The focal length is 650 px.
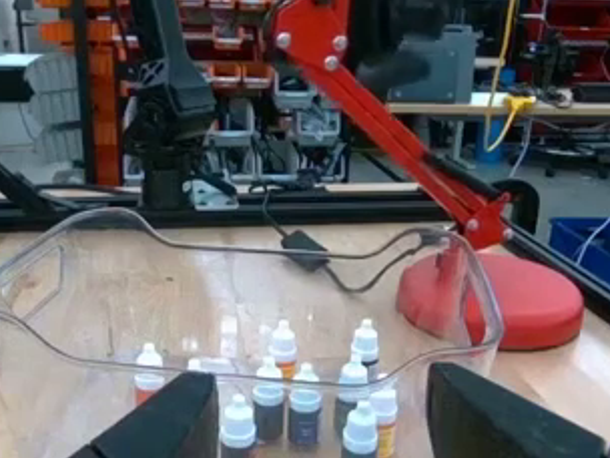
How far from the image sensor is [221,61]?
96.92 inches

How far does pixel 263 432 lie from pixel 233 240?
16.53 inches

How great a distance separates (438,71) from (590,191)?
7.183 ft

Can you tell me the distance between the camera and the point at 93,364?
27.3 centimetres

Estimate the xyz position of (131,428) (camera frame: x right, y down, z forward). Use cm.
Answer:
(-2.1, 2.4, 7.4)

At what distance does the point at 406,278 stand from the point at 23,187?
0.49 metres

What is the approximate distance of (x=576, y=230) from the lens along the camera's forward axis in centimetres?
319.7

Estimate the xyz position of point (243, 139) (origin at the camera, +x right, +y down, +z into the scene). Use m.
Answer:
(-0.239, -0.336, 2.480)

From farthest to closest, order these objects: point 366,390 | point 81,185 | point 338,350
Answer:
point 81,185
point 338,350
point 366,390

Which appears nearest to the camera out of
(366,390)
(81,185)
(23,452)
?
(366,390)

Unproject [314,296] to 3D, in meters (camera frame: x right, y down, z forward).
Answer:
(0.005, 0.044, 0.413)

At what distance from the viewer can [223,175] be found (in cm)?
82.8

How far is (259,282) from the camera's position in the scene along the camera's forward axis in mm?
412

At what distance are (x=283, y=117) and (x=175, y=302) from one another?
2204 millimetres

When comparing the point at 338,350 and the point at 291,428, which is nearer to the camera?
the point at 291,428

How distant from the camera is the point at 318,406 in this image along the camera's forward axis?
28.3 cm

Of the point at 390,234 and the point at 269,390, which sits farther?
the point at 390,234

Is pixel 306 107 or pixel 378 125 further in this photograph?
pixel 306 107

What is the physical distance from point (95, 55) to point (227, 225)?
2.09 m

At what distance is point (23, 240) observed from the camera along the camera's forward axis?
68.8cm

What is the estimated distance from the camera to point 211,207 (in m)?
0.76

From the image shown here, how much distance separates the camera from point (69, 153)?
2979 millimetres

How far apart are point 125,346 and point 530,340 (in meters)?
0.30
